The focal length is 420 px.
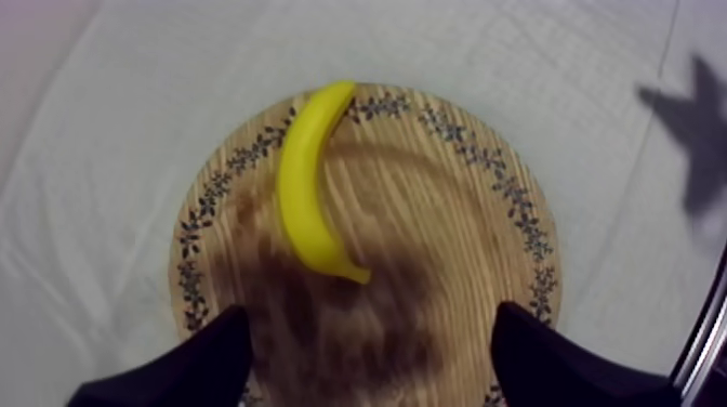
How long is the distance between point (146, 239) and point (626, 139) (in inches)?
17.94

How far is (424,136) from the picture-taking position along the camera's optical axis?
1.084 feet

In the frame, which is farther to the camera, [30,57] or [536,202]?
[30,57]

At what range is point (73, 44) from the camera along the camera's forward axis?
37.8cm

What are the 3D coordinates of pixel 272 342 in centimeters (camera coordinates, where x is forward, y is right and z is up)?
(33.0, -7.6, -11.2)

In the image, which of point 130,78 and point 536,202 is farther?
point 130,78

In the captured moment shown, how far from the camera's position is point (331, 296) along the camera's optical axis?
330 mm

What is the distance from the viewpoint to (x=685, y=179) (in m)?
0.315

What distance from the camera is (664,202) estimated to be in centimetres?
31.7

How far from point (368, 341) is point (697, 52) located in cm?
44.8

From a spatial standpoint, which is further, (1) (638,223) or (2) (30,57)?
(2) (30,57)

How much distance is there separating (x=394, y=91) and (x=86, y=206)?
1.076 ft

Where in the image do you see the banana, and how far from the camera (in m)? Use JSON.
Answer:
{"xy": [308, 184], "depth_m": 0.315}

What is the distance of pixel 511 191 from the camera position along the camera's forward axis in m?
0.320

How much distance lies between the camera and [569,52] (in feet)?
1.092

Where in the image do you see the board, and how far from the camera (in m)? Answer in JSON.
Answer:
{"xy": [464, 260], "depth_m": 0.324}

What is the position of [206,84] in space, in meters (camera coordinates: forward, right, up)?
(0.360, -0.146, 0.114)

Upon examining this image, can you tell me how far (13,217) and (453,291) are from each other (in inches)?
19.60

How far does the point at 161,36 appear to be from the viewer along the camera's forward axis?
1.207 feet
